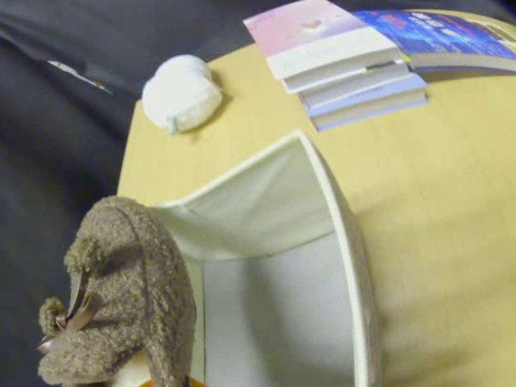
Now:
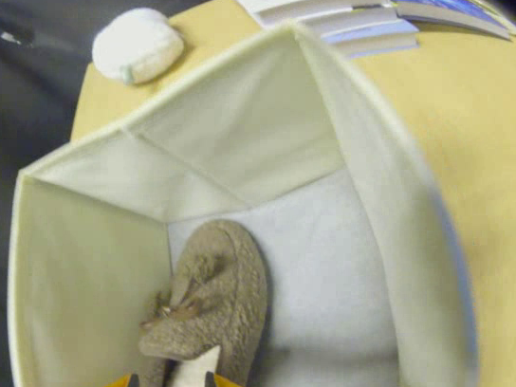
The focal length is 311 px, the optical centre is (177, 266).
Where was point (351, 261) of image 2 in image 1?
[342, 302]
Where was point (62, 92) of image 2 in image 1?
[112, 125]
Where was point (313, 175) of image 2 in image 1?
[319, 232]
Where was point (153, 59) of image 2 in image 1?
[195, 111]
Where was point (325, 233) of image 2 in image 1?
[325, 279]
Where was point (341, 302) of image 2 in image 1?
[331, 334]
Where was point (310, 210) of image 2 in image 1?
[315, 259]
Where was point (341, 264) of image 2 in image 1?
[334, 304]
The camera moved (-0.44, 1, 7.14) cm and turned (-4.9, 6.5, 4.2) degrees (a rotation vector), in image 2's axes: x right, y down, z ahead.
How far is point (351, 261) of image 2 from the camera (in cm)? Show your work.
In image 1: (342, 302)
Lens distortion: too large to triangulate
Estimated depth ≈ 20.4 cm
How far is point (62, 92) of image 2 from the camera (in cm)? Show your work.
In image 1: (112, 125)
Lens distortion: too large to triangulate
Estimated depth ≈ 62.2 cm
